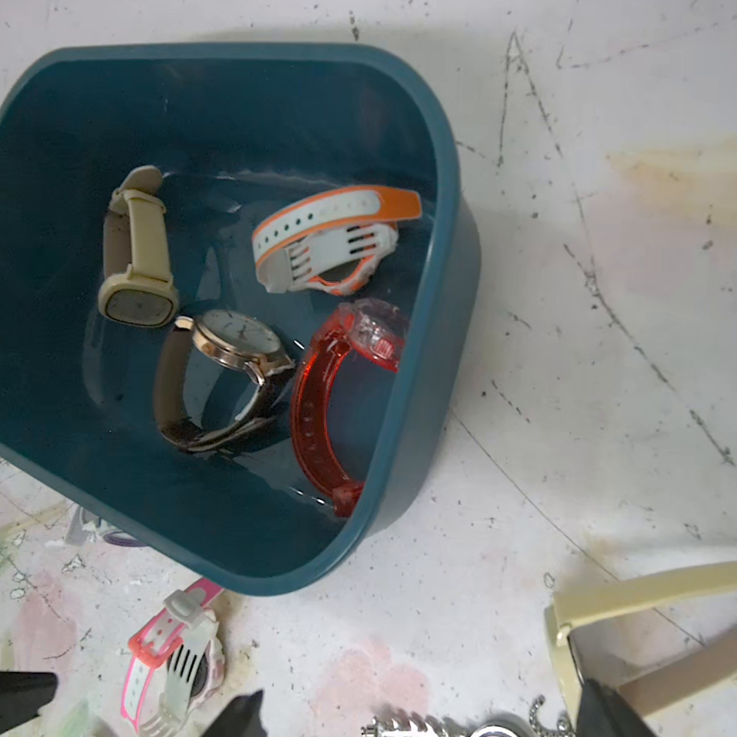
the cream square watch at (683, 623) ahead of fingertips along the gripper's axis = 0.064 metres
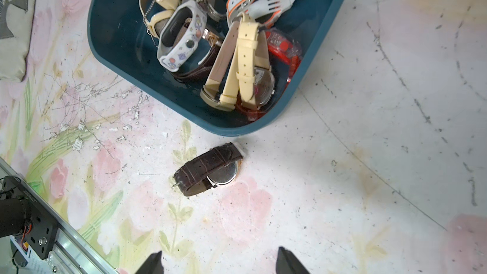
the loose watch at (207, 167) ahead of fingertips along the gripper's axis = 0.084 metres
